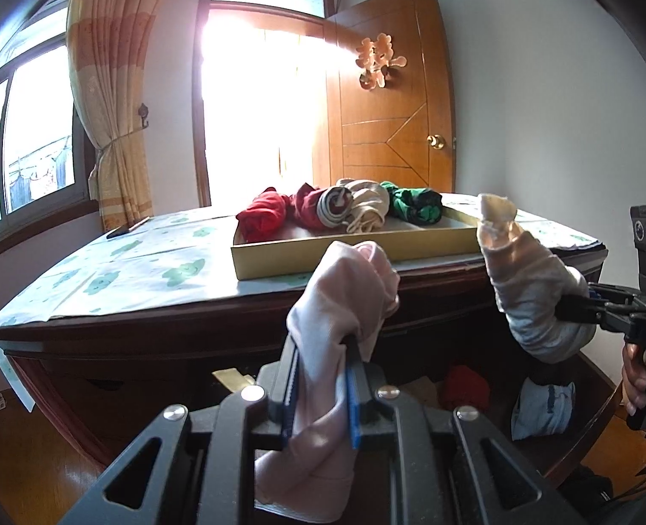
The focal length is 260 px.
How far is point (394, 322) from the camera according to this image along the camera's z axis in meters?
0.213

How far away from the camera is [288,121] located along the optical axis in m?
2.714

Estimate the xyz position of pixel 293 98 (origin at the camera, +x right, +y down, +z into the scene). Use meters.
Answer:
(-0.343, -1.939, 2.619)

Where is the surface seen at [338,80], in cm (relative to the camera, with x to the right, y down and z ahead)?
(8.8, -104.4, 122.1)

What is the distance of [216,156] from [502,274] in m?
2.780

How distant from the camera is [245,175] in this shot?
2669 millimetres

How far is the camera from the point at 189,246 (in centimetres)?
31.5

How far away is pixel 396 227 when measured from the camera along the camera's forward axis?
356 millimetres

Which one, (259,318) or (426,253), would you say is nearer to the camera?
(259,318)

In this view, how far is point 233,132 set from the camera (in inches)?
94.33

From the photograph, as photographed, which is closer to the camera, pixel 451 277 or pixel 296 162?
pixel 451 277

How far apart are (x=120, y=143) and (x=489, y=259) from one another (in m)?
1.201

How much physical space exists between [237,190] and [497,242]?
284.3cm

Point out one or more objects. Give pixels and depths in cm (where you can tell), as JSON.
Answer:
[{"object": "shallow tray", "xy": [357, 252], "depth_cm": 11.8}, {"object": "desk", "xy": [129, 268], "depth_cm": 25.1}, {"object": "open drawer", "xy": [584, 396]}]

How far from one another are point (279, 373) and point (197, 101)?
1.308 m

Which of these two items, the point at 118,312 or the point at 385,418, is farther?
the point at 118,312

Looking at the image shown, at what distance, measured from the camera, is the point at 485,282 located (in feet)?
0.734

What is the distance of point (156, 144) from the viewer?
2.935 feet
